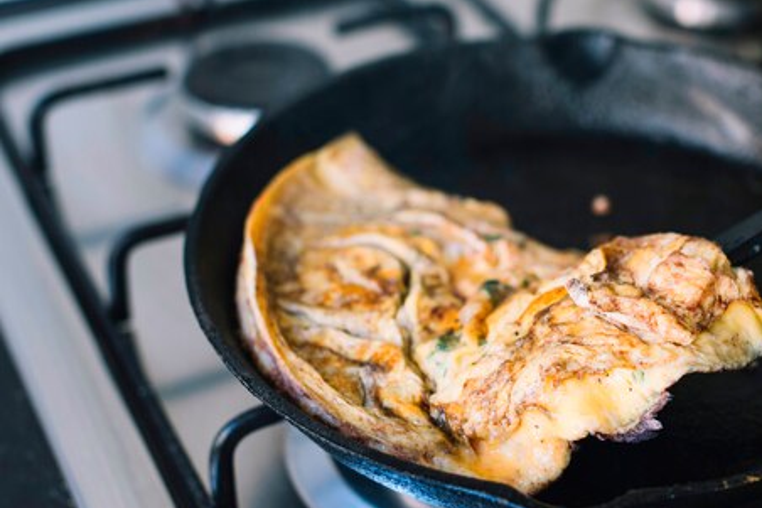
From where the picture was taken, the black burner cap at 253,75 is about 79.4 centimeters away.
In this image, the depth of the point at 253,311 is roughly 60.3 centimeters.
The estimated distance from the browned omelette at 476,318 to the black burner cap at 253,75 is 23.5 centimeters.
